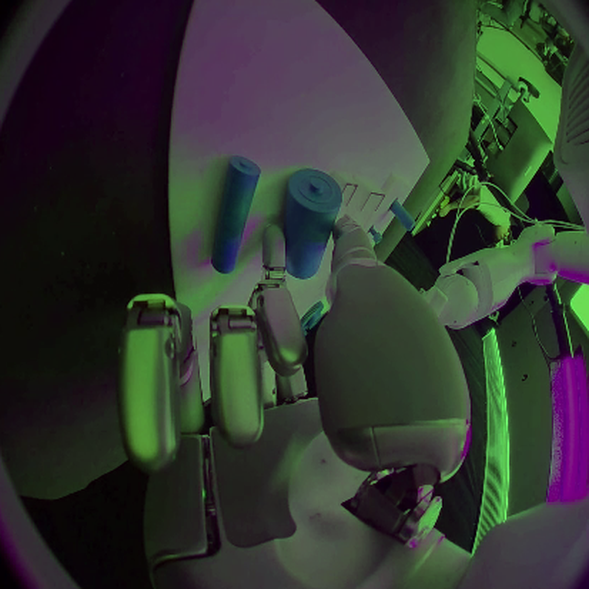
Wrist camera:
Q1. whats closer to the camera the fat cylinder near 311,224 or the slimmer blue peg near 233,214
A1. the slimmer blue peg

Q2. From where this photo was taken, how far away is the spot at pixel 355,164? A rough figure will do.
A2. 14 centimeters

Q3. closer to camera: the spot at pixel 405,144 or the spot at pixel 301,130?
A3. the spot at pixel 301,130

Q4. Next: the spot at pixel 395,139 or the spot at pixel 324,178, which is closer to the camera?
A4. the spot at pixel 324,178

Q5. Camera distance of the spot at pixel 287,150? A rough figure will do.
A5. 9 centimeters

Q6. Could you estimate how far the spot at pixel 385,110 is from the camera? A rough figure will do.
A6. 11 centimeters

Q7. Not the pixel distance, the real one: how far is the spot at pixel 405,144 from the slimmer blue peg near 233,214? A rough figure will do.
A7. 20 centimeters

